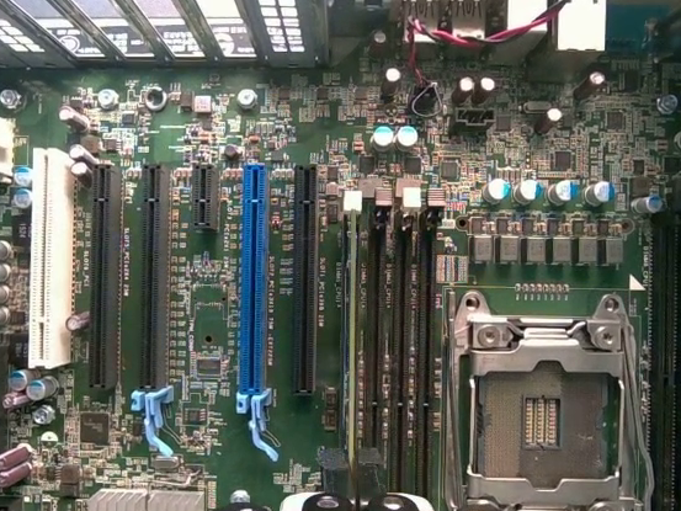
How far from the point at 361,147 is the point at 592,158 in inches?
3.72

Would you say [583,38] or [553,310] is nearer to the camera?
[583,38]

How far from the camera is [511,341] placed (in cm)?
19.3

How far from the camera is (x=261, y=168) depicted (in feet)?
0.632

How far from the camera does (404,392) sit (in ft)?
0.636

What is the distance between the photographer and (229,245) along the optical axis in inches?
7.85

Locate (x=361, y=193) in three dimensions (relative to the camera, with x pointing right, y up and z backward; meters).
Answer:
(0.008, 0.023, -0.180)

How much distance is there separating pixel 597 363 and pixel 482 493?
68 mm

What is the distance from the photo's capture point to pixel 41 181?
18.6cm

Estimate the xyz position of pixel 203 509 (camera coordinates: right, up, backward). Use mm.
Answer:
(-55, -103, -190)

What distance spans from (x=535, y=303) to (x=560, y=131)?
7.1 centimetres

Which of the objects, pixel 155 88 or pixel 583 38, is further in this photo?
pixel 155 88

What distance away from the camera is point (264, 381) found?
0.635 ft

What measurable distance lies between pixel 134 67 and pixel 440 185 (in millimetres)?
136

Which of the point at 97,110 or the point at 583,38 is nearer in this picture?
the point at 583,38

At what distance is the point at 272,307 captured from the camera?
19.8cm

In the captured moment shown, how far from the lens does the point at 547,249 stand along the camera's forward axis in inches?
7.74

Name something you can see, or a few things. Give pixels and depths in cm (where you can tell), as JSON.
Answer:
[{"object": "empty processor socket", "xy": [541, 408], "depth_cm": 19.3}, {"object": "ram", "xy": [354, 344]}]
